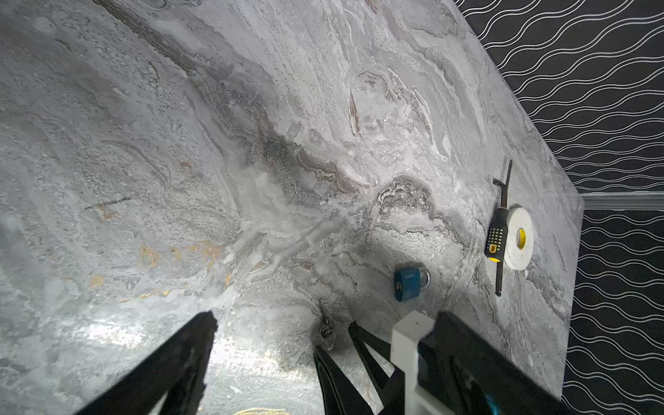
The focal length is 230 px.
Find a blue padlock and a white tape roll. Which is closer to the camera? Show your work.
Blue padlock: at (411, 278), depth ~ 31.0 cm
White tape roll: at (519, 223), depth ~ 47.6 cm
Comparison: 31.0 < 47.6
Answer: blue padlock
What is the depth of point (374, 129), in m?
0.304
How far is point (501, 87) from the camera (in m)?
0.475
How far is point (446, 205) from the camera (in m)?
0.376
